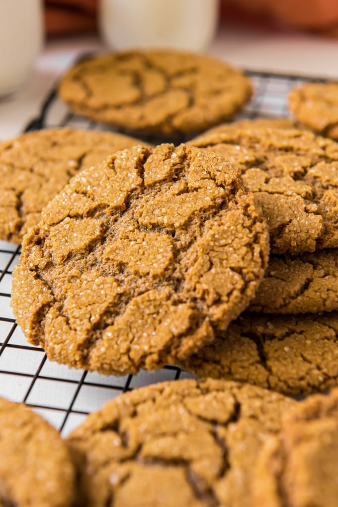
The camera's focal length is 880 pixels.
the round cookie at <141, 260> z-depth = 257 mm.
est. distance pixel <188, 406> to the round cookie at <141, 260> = 47 mm.
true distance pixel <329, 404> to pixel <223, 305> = 41 mm.
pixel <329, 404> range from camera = 220 mm.
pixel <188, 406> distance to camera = 233 mm.
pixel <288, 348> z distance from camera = 256 mm.
